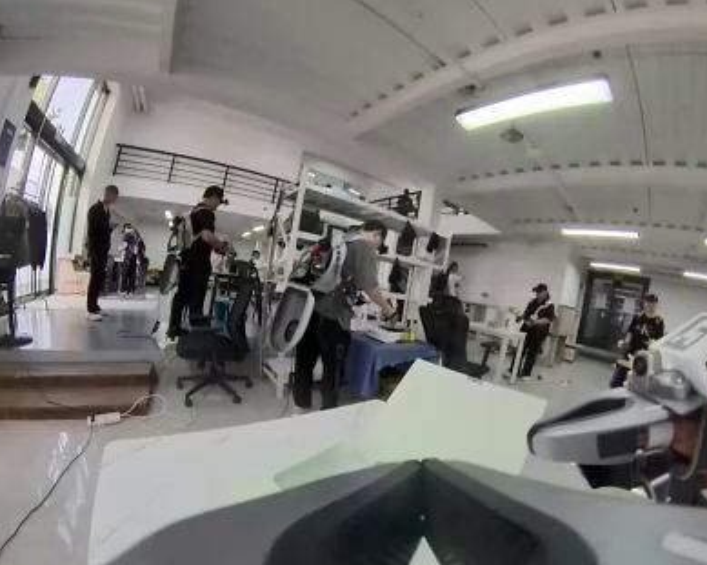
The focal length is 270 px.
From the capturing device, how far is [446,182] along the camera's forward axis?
398.0 centimetres

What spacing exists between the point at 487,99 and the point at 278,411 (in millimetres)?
3229

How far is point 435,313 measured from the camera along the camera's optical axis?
219.4 centimetres

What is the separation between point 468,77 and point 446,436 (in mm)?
2300

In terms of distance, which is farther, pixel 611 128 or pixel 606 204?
pixel 606 204

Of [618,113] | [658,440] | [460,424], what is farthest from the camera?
[618,113]

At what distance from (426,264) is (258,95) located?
2553 millimetres

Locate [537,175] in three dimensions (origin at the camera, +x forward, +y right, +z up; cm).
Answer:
(299.7, 226.2, 148.1)

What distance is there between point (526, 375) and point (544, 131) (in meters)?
3.49

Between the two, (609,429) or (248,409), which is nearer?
(609,429)

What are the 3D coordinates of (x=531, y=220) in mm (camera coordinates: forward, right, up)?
(4689, 3397, 1339)

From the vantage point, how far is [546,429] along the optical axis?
0.15m

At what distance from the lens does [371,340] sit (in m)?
2.15

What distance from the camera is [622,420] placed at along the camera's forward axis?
116 millimetres

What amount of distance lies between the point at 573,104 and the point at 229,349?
3126 mm

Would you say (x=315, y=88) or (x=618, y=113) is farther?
(x=315, y=88)

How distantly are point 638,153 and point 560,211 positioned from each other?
86.81 inches

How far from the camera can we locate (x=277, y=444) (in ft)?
1.71

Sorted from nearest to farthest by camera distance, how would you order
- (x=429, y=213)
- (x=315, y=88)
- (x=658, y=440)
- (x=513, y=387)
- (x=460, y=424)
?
(x=658, y=440) < (x=460, y=424) < (x=315, y=88) < (x=513, y=387) < (x=429, y=213)

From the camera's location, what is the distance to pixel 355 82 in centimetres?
238.6

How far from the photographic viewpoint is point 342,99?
268.7 cm

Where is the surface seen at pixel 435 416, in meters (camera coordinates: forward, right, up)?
(0.503, 0.162, -0.277)

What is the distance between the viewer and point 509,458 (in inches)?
13.90
